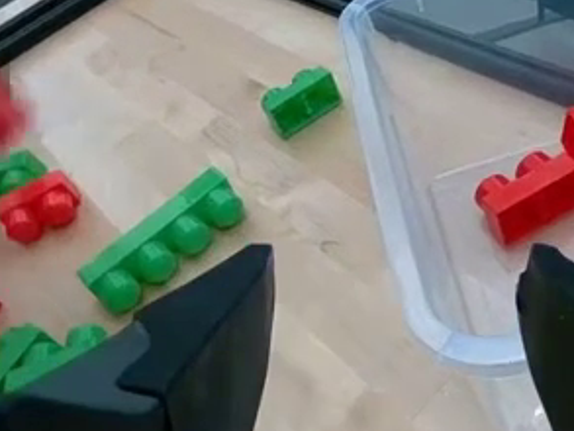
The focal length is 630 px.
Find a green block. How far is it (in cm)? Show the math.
Location: (302, 102)
Edges: (269, 121), (333, 79)
Apparent size = sqrt((333 - 269)**2 + (121 - 79)**2) = 77 px
Real size ~ 6.5 cm
Distance = focal length * real size / apparent size = 630 * 6.5 / 77 = 53.2 cm
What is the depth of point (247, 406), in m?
0.086
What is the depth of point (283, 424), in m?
0.360
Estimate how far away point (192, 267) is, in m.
0.467
